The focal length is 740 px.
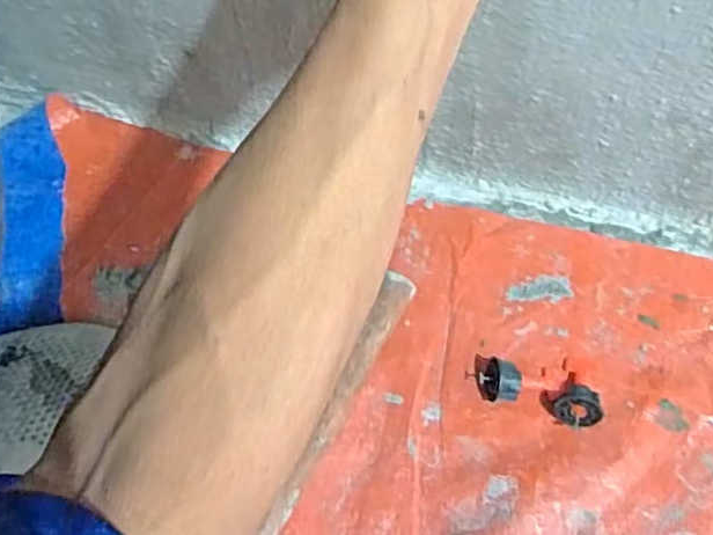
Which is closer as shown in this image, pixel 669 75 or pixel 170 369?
pixel 170 369

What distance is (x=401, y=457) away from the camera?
0.545 metres

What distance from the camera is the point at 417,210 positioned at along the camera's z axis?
0.647 meters

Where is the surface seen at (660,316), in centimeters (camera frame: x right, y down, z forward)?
(24.1, 3.9, 57.8)

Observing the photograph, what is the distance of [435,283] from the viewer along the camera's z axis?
0.615m

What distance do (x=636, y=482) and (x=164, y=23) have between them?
0.493 metres

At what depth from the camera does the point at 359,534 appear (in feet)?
1.709

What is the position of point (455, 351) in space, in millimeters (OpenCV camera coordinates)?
(78, 66, 583)

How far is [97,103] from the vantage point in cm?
70.5

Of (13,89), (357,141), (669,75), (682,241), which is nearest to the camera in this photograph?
(357,141)

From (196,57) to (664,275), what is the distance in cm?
41.9

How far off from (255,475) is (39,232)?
0.501 m

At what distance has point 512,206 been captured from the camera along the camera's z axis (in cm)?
64.0

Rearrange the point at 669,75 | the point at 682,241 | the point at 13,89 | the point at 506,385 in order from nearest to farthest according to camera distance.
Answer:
1. the point at 669,75
2. the point at 506,385
3. the point at 682,241
4. the point at 13,89

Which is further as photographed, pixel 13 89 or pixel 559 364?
pixel 13 89

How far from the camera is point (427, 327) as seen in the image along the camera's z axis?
59.4 cm

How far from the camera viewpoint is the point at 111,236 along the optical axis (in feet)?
2.210

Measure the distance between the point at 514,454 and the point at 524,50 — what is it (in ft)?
0.941

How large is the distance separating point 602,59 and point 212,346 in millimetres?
372

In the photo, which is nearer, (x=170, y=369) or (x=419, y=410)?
(x=170, y=369)

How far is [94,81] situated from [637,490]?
565 millimetres

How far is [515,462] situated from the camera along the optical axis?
53.2 centimetres

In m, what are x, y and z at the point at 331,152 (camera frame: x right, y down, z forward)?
(-0.008, -0.038, 0.248)
